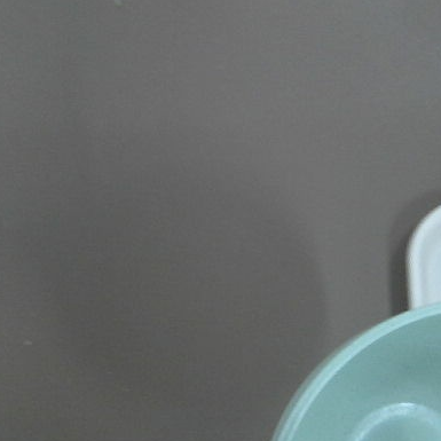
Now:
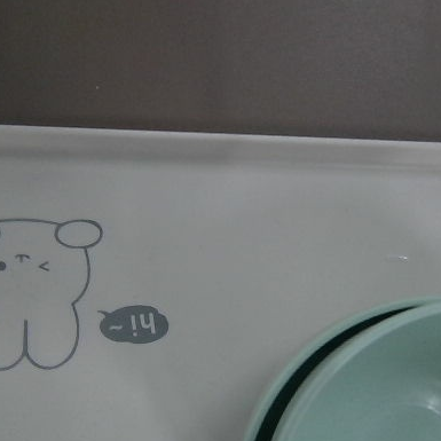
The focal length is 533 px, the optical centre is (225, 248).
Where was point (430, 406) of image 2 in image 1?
out of view
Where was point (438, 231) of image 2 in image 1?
out of view
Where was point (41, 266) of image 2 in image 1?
out of view
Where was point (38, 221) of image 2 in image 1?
out of view
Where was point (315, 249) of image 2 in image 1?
out of view
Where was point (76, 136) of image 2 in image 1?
out of view
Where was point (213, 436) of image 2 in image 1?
out of view
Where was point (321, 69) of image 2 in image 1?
out of view
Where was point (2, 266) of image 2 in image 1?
out of view
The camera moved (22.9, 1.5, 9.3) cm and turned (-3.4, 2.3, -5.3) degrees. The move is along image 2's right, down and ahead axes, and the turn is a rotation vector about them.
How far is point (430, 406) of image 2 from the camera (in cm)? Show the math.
In image 1: out of view, so can't triangulate
Estimated depth ≈ 20.5 cm
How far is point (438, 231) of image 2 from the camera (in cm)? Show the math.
In image 1: out of view, so can't triangulate
Estimated depth ≈ 23.4 cm
